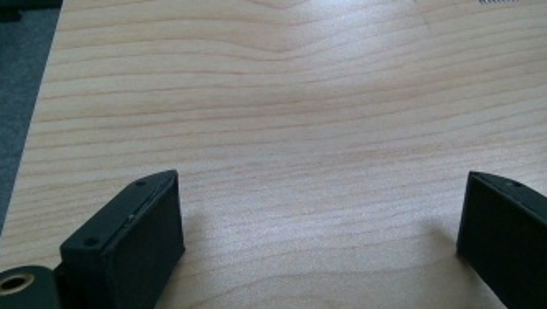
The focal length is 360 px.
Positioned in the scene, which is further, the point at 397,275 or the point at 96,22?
the point at 96,22

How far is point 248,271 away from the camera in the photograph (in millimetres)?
97

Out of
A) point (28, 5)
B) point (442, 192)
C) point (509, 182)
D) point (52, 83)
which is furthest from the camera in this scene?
point (28, 5)

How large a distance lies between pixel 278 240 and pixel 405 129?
0.185 ft

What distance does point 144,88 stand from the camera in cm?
13.2

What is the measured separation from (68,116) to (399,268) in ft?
0.387

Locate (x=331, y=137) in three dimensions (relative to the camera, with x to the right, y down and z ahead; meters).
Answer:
(0.019, -0.005, 0.118)

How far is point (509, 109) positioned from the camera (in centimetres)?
12.1

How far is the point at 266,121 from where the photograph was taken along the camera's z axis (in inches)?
4.82

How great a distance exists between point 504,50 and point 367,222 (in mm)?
92

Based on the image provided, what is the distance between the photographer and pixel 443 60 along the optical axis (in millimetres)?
134

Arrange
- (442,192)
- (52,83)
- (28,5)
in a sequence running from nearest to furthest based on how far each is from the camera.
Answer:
1. (442,192)
2. (52,83)
3. (28,5)

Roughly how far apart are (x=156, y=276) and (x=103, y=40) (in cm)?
10.7

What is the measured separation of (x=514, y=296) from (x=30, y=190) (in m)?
0.132

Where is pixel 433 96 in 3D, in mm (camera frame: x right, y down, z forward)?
(57, -20, 125)

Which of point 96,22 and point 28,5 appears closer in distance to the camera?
point 96,22

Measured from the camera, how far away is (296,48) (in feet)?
0.457

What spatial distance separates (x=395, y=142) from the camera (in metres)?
0.116

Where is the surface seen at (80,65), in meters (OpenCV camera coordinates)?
(-0.072, -0.033, 0.139)

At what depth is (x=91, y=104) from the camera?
0.422 feet

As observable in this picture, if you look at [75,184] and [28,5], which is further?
[28,5]

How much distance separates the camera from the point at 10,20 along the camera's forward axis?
1.075m

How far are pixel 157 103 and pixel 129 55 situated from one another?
0.027m
